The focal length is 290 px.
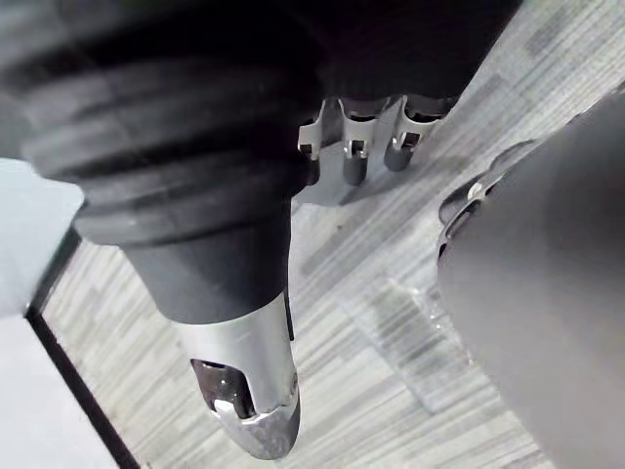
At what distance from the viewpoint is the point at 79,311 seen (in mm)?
1115

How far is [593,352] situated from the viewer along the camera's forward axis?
0.112m

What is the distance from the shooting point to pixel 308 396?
705mm

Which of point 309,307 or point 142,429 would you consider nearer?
point 309,307

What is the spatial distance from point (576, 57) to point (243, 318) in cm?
64.7

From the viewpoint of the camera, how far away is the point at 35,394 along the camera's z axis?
929 millimetres

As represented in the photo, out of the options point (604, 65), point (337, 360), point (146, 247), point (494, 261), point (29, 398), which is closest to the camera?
point (146, 247)

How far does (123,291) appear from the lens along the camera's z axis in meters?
0.978

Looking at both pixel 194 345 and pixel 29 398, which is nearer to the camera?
pixel 194 345

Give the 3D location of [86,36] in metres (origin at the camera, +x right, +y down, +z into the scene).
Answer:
(-0.026, -0.025, 0.035)

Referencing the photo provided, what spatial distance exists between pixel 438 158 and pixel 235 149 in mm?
568

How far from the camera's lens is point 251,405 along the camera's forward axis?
7.6 cm

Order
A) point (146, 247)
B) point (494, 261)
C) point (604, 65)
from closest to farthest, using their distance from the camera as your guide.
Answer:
point (146, 247), point (494, 261), point (604, 65)

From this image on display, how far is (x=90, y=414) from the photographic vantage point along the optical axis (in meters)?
1.017

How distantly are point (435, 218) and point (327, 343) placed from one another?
353mm

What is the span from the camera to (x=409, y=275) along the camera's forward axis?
57.7cm

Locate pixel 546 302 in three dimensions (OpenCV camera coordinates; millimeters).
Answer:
(108, 25, 131)

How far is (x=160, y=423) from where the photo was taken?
0.962m

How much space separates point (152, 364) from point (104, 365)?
0.279 m

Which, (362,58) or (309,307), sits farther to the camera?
(309,307)

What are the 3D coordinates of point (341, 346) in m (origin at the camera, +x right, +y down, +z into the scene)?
(0.080, 0.223, 0.655)

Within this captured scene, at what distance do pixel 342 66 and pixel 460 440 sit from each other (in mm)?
714

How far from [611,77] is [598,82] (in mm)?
18
